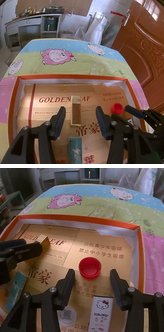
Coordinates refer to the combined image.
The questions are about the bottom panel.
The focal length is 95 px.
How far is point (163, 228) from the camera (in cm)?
19.5
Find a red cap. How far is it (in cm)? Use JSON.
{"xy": [90, 267], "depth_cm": 13.2}
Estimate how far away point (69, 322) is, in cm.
9.0
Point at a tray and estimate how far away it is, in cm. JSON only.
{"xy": [140, 252], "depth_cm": 12.6}
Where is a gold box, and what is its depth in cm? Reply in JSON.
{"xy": [43, 240], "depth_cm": 14.9}
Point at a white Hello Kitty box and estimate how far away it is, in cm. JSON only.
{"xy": [101, 318], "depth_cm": 8.8}
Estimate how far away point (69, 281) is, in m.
0.094
